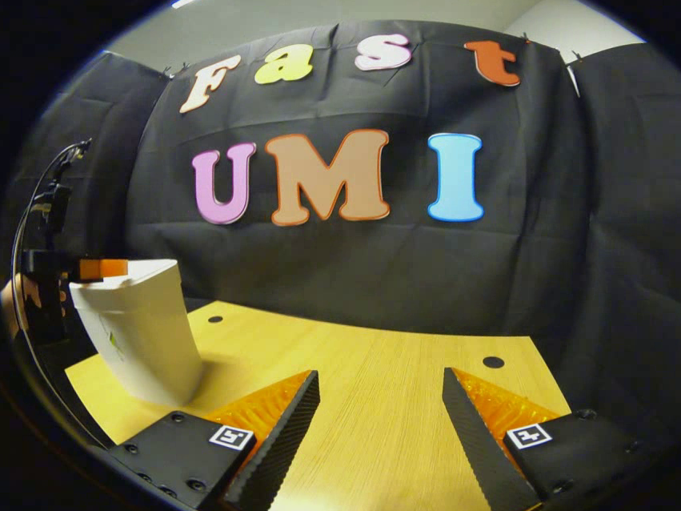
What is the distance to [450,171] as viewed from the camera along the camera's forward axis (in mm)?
647

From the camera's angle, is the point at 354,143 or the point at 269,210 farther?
the point at 269,210

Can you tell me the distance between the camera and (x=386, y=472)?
0.757 feet

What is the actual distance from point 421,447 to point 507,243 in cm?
62.5

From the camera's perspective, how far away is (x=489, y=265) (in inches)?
25.95

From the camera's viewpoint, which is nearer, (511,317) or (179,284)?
(179,284)

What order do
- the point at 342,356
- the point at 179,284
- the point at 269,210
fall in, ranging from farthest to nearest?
1. the point at 269,210
2. the point at 342,356
3. the point at 179,284

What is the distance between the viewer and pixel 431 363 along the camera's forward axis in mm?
516

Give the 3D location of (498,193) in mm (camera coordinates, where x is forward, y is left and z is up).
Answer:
(622, -428, 209)

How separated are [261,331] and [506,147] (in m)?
0.92

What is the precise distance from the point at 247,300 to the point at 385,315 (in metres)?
0.50

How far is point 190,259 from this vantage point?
3.028ft

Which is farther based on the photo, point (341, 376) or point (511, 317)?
point (511, 317)

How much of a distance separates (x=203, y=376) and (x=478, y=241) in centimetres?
79.3

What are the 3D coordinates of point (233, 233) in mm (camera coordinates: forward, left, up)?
(859, 371, 93)

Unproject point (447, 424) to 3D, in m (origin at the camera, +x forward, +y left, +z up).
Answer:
(0.317, -0.167, -0.308)

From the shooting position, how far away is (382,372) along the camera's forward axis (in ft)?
1.62

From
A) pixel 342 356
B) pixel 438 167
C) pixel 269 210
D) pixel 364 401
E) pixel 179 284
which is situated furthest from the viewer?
pixel 269 210

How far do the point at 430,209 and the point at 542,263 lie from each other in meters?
0.39

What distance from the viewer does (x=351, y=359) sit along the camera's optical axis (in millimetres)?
552

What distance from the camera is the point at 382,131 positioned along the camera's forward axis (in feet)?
2.21

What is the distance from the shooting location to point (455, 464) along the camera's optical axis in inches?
8.87

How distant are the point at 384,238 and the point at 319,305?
31.7cm
